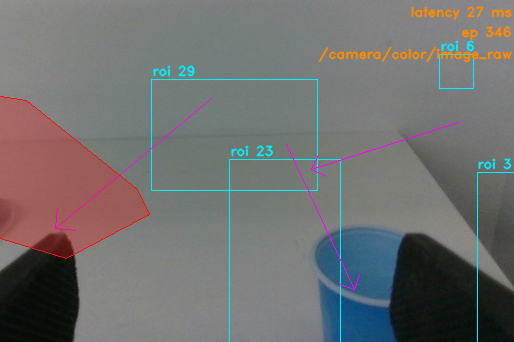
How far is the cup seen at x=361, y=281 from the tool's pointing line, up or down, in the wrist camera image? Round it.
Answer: 12 cm down
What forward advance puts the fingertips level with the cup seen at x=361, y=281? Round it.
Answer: approx. 17 cm
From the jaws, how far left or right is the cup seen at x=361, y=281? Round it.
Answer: 9 cm to the right
